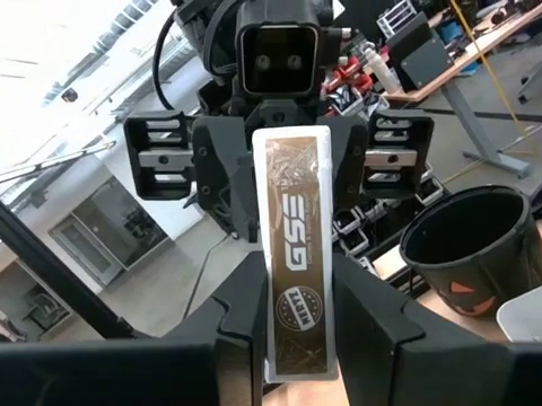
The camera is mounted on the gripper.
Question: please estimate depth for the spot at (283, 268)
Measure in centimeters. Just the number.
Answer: 9.3

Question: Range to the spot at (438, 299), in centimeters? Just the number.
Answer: 61.5

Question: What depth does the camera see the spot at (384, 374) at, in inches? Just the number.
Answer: 2.5

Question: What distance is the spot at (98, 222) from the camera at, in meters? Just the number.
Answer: 4.913

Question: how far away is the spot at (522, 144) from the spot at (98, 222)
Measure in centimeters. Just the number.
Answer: 475.6

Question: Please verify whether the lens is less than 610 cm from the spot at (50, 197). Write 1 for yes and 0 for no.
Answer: 1

